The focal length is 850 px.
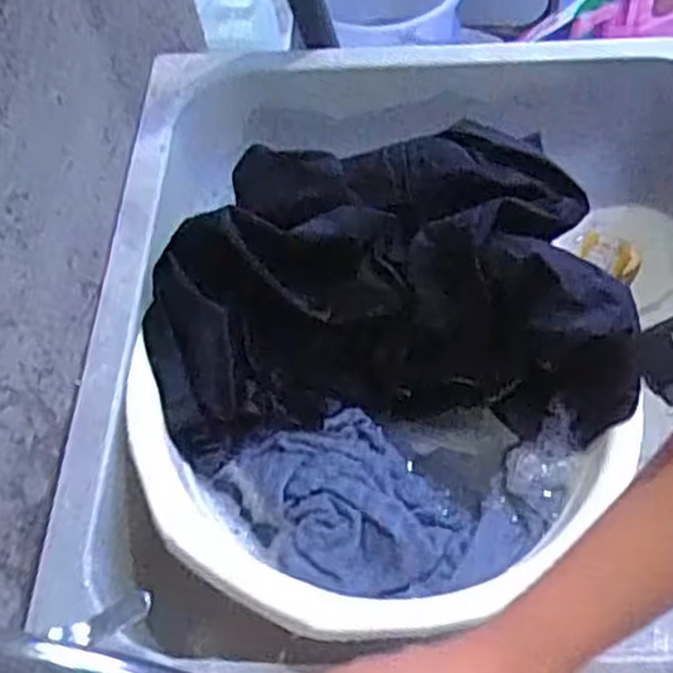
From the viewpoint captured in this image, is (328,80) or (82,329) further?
(328,80)

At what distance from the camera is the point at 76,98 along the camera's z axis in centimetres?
64.7

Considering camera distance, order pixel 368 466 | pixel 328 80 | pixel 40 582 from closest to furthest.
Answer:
pixel 40 582 → pixel 368 466 → pixel 328 80

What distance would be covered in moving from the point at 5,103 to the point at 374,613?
39.4 cm

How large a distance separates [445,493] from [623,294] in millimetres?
196

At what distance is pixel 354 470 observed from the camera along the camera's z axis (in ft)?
2.084

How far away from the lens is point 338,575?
595 mm

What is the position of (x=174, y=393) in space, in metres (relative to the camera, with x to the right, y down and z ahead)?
(-0.118, 0.042, 0.641)

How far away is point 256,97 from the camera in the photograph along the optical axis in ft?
2.618

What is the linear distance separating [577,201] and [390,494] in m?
0.270

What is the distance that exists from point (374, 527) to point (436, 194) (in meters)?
0.254

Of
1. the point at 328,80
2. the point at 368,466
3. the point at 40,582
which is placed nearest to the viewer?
the point at 40,582

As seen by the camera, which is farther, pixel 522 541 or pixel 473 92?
pixel 473 92

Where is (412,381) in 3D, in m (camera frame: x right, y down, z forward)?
(0.061, 0.035, 0.678)

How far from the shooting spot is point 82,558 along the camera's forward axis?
0.562m

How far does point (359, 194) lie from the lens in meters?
0.659

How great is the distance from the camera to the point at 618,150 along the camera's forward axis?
809mm

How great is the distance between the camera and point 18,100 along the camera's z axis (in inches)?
22.07

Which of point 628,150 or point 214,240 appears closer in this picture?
point 214,240

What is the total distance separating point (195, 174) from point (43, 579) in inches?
16.44

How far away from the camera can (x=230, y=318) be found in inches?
25.72

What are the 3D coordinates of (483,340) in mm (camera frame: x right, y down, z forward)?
(112, 3, 643)

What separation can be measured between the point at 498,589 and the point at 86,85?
18.83 inches
